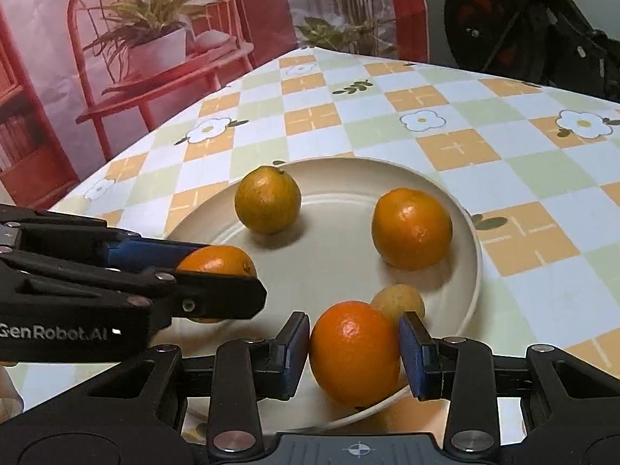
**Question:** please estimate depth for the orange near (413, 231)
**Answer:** 0.203 m.

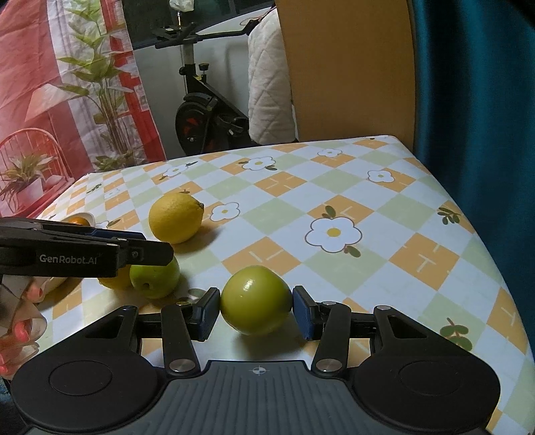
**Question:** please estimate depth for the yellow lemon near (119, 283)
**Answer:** 0.218 m.

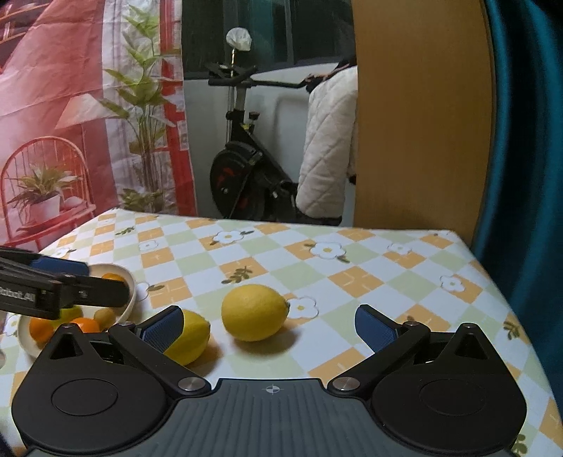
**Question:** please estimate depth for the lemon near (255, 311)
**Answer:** 0.230 m.

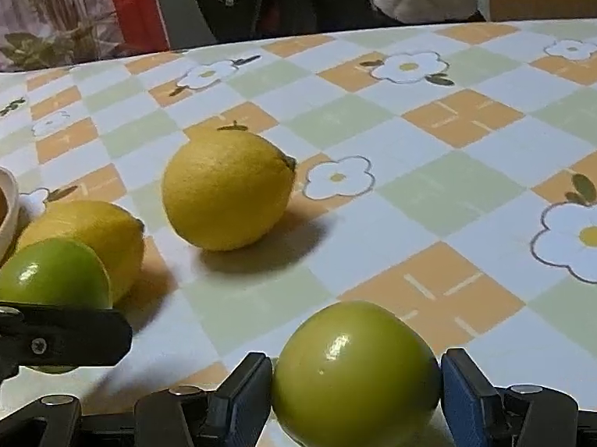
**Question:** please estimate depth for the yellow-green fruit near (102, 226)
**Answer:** 0.244 m.

